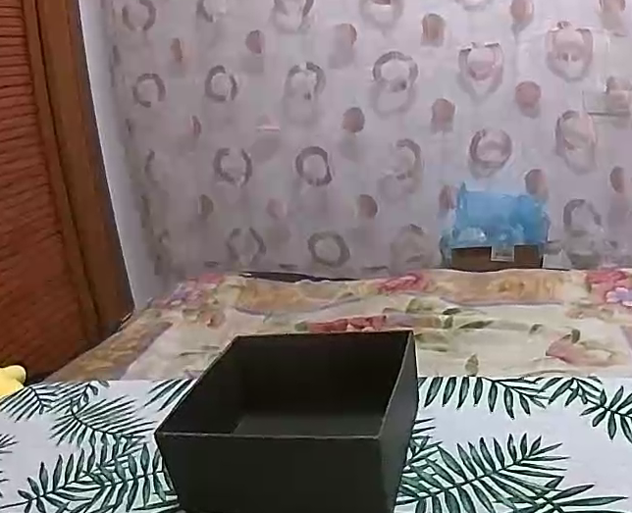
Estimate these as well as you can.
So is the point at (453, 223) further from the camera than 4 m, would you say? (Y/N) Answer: N.
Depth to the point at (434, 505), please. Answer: 0.30 m.
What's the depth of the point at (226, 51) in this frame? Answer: 2.21 m.
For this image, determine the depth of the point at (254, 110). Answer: 2.25 m.
